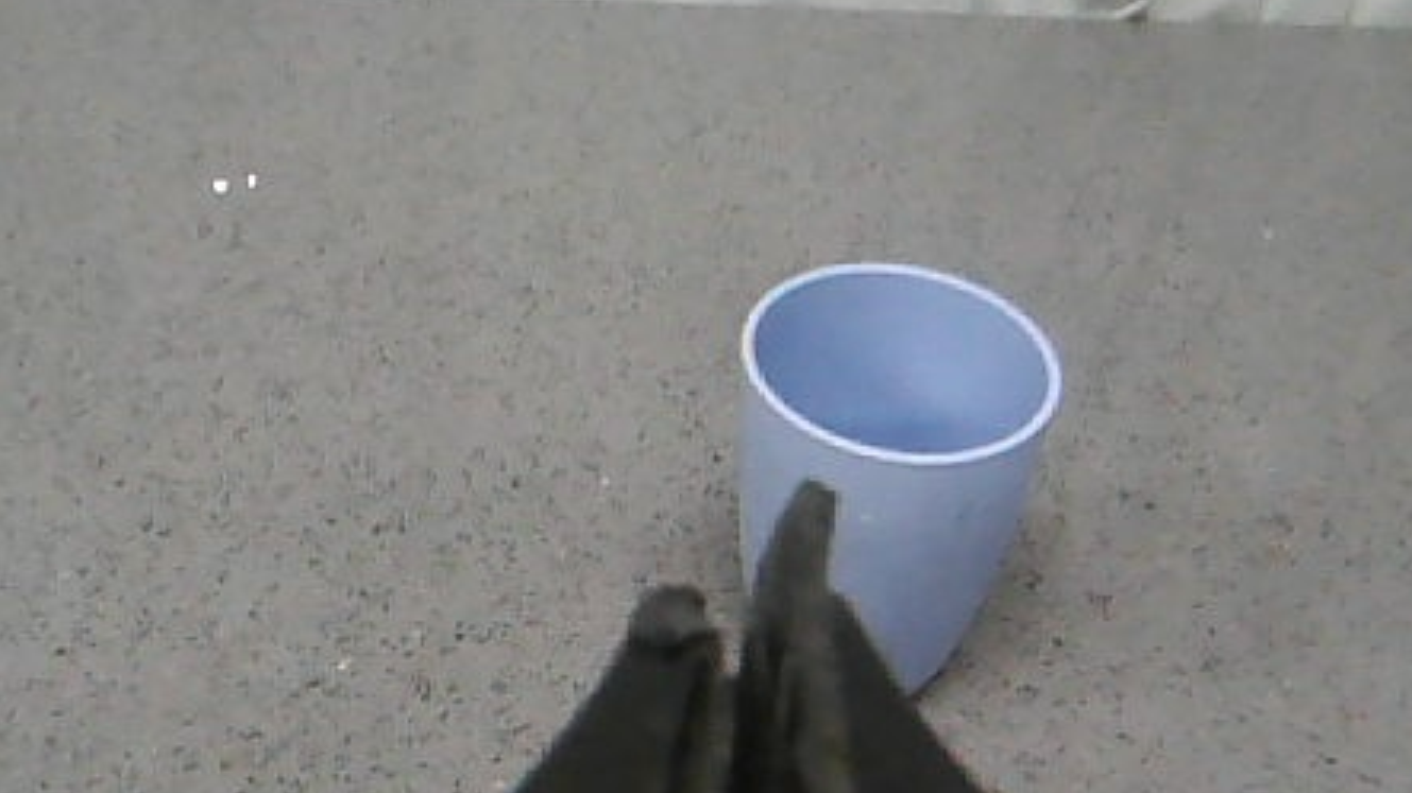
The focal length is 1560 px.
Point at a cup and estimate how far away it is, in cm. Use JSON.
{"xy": [903, 386], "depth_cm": 42.9}
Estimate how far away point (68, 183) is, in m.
0.596
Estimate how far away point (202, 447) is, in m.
0.488
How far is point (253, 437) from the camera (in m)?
0.493
